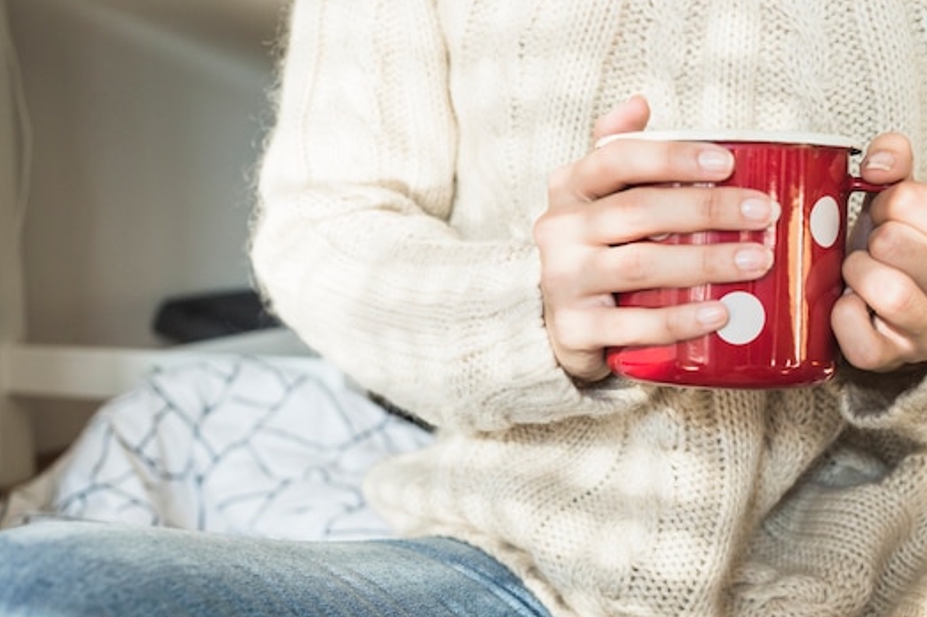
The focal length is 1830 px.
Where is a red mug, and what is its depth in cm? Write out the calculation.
Position in the image: (777, 298)
Opposite edges: (713, 387), (823, 135)
Apparent span = √((823 − 713)² + (387 − 135)²) = 275 px
True span ≈ 9.5 cm
Depth = focal length × true span ÷ apparent span = 1830 × 9.5 ÷ 275 = 63.2 cm
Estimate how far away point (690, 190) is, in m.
0.616
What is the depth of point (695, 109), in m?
0.793
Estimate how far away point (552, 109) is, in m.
0.811
